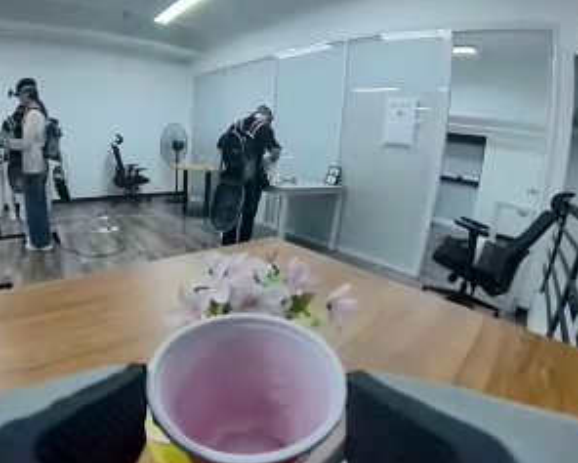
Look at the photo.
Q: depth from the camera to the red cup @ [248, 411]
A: roughly 12 cm
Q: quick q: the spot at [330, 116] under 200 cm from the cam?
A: no
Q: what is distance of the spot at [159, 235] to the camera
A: roughly 332 cm
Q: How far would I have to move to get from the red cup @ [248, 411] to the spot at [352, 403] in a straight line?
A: roughly 5 cm
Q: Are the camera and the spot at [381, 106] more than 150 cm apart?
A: yes
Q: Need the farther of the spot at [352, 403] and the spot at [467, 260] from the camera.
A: the spot at [467, 260]
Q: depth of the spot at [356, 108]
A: roughly 311 cm
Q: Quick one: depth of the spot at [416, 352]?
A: roughly 49 cm
